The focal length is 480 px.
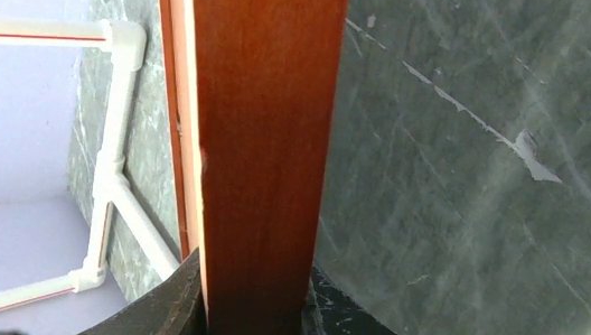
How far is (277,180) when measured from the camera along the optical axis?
80 millimetres

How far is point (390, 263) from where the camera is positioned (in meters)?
0.327

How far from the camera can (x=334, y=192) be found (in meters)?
0.359

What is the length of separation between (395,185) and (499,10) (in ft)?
0.387

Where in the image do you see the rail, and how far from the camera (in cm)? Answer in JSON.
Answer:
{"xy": [265, 91], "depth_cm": 7.1}

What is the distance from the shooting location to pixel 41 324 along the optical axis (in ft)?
2.106

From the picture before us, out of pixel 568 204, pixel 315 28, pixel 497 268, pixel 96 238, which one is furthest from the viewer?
pixel 96 238

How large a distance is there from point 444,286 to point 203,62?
26.9 cm

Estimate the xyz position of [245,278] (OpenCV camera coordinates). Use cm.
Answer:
(-0.9, 2.1, 9.0)

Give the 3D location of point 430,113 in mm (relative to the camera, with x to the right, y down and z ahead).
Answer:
(81, -32, 295)

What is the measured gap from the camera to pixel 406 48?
302mm

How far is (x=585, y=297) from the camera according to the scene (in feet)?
0.787

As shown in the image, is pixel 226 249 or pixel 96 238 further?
pixel 96 238

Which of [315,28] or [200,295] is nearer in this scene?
[315,28]

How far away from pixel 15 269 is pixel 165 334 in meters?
0.742

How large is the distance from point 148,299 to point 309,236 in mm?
35

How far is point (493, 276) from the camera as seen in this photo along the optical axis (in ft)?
0.902

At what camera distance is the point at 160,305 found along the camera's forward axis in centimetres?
9.1
